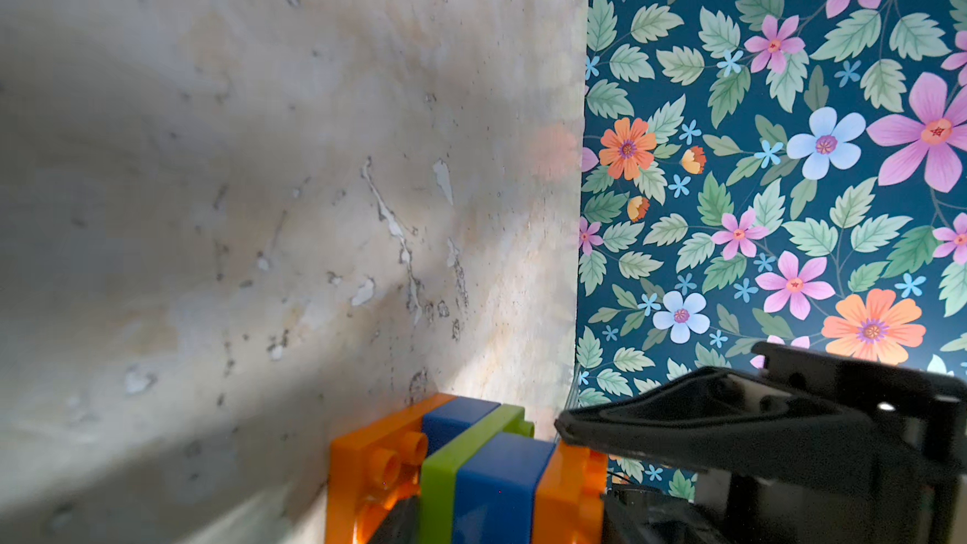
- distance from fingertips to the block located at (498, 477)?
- 1.6 centimeters
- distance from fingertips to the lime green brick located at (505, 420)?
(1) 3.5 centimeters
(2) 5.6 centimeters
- 1
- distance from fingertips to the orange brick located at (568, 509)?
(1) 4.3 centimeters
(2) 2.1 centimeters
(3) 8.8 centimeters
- 2
